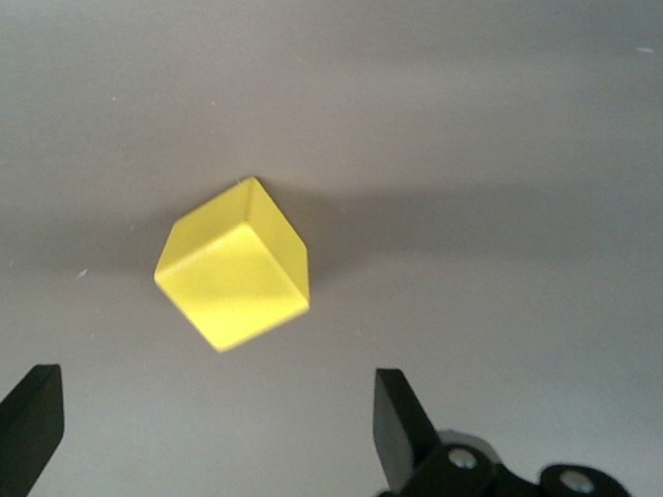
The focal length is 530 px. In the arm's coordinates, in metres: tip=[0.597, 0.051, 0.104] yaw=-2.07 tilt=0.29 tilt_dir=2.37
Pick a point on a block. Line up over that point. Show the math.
Block: pixel (232, 265)
Spot straight below the gripper: (242, 274)
Error right in the picture ≈ -0.003 m
Error up in the picture ≈ 0.004 m
Picture right, in the arm's axes = (cos(yaw), sin(yaw)) = (cos(-2.07), sin(-2.07)) = (-0.479, -0.878)
Picture up, in the arm's axes = (-sin(yaw), cos(yaw)) = (0.878, -0.479)
Move = error right · picture right + error up · picture up = -0.003 · (-0.479, -0.878) + 0.004 · (0.878, -0.479) = (0.005, 0.001) m
Goal = tip + move = (0.597, 0.051) + (0.005, 0.001) = (0.602, 0.052) m
Distance to move = √(0.005² + 0.001²) = 0.005 m
Lined up before the move (within 0.02 m)? 0.005 < 0.02, so yes
